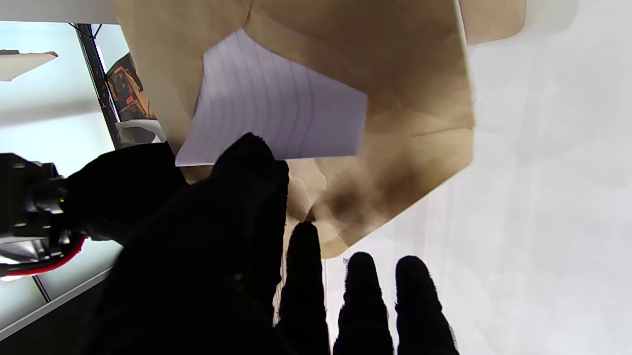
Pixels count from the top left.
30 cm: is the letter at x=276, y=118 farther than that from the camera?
no
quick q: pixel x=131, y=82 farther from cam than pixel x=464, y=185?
yes
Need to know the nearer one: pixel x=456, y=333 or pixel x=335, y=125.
pixel x=335, y=125
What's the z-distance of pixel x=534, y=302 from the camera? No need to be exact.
40 cm
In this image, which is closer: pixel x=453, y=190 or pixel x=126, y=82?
pixel x=453, y=190
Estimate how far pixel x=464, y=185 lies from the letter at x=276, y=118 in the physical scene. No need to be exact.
37 cm
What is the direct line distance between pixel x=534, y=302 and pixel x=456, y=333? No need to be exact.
15 cm
